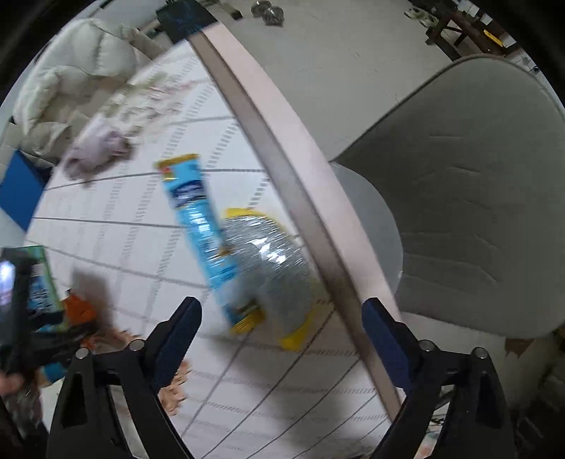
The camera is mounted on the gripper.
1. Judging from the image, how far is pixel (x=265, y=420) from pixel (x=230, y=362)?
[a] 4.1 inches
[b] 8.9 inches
a
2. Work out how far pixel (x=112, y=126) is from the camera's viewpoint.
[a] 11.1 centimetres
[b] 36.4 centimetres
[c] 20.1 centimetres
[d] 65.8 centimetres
c
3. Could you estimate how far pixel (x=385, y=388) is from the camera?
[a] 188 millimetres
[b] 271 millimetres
a
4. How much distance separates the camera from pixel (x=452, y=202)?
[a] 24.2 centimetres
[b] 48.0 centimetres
a
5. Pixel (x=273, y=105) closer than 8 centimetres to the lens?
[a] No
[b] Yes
a
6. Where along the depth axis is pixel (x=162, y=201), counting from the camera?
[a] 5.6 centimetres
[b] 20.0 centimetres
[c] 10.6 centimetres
b
